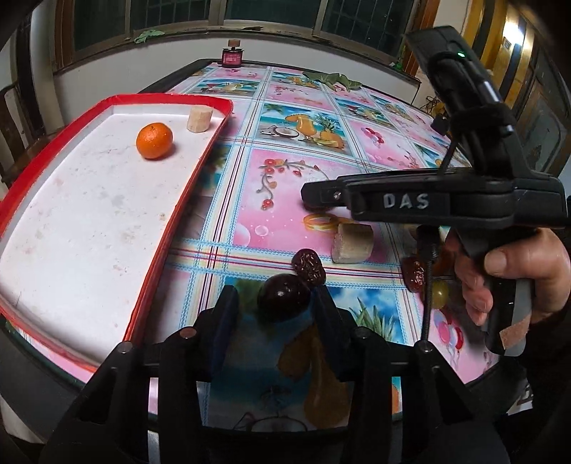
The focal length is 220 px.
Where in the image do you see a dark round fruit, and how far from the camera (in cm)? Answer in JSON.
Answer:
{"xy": [283, 298], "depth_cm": 11.1}

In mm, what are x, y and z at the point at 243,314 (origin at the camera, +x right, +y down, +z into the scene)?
(-18, 47, 122)

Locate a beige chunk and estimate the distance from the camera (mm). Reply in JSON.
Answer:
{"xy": [199, 119], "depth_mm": 212}

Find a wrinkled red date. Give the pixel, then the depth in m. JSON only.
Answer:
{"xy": [308, 266], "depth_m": 0.133}

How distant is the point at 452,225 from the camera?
66 millimetres

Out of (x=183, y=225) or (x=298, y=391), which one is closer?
(x=298, y=391)

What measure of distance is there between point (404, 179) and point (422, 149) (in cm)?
38.7

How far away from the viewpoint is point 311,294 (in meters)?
0.120

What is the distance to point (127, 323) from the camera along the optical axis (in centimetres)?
9.9

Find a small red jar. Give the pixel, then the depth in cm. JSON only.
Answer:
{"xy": [232, 55], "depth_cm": 45.4}

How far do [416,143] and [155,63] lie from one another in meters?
1.506

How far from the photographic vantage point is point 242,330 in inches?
4.56

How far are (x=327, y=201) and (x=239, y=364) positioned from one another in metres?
0.118

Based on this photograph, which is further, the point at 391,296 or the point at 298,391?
the point at 391,296

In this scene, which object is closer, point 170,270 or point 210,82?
point 170,270

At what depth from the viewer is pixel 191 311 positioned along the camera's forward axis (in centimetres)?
11.7

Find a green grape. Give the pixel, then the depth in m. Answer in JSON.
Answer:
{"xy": [439, 292], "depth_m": 0.129}

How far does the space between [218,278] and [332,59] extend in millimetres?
1450

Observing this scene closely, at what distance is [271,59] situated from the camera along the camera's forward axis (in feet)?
3.337

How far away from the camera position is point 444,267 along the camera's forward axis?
0.465 feet

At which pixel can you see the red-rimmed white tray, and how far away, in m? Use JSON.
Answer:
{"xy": [150, 282], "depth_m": 0.096}

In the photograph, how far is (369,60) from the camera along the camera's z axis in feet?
3.190

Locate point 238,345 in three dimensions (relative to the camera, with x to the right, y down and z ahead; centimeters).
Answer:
(-2.0, 6.2, 11.0)
